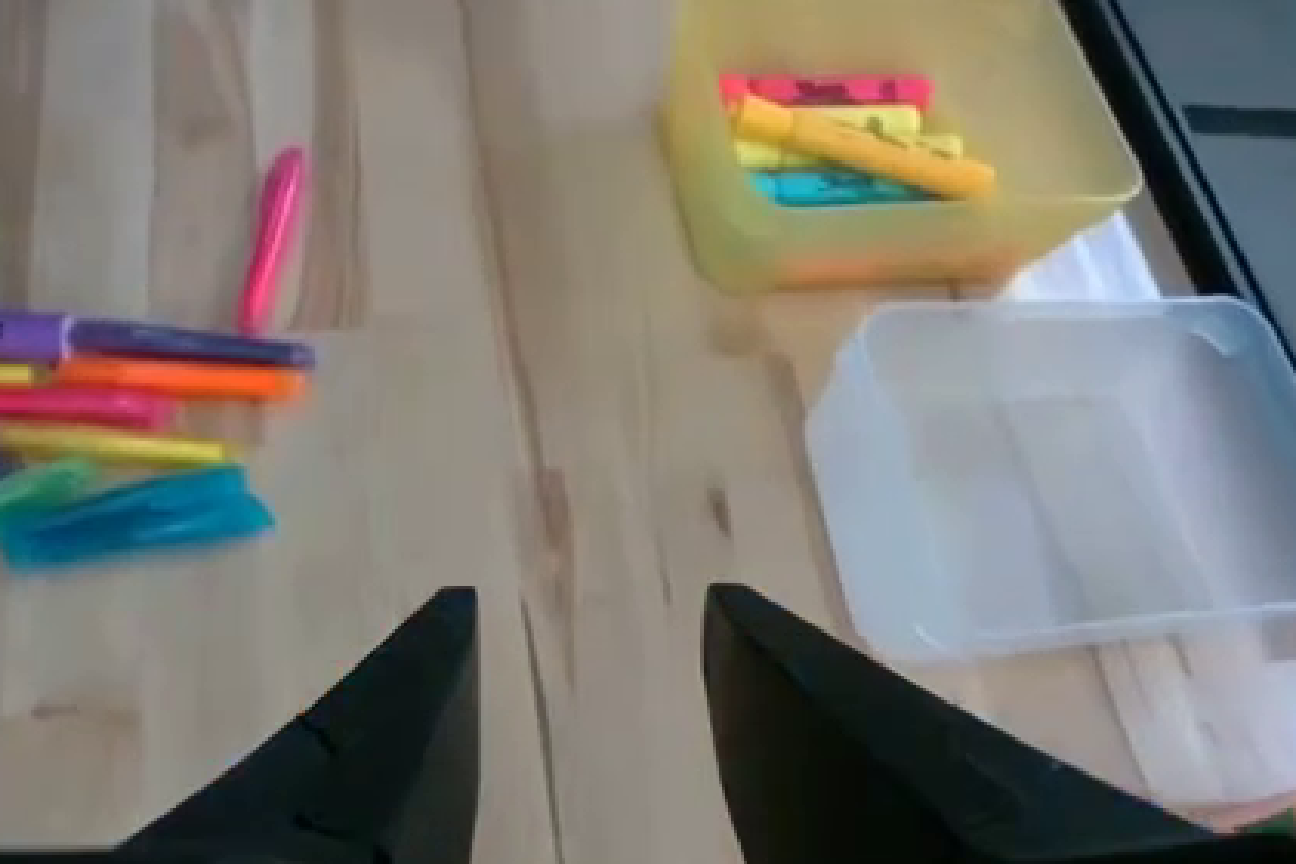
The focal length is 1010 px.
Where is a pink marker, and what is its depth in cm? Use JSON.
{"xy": [285, 186], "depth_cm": 41.3}
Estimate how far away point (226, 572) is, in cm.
35.1
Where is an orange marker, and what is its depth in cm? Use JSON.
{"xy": [189, 381], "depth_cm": 37.0}
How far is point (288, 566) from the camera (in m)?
0.356
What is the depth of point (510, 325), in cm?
41.4
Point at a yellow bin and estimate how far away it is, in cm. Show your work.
Pixel: (970, 32)
Endpoints: (664, 136), (1108, 114)
Span in the image = √((1108 - 664)² + (136 - 114)²) = 445 px
Actual span ≈ 19.4 cm
Distance from the camera = focal length · actual span / span in the image = 1010 · 19.4 / 445 = 44.0 cm
